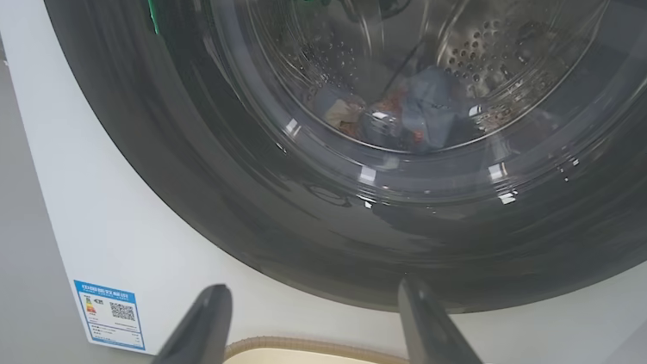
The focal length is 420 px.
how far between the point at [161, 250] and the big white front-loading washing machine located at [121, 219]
45 millimetres

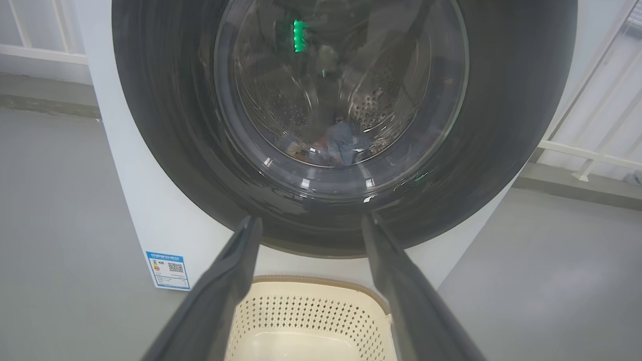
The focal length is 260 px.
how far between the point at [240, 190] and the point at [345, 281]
258 millimetres

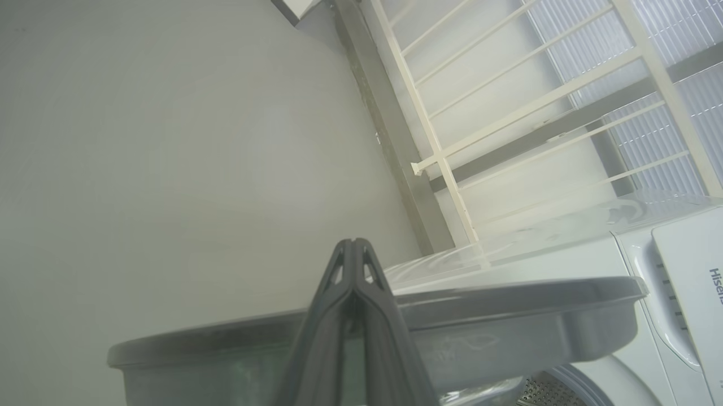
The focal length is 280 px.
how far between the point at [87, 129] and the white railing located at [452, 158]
1136 millimetres

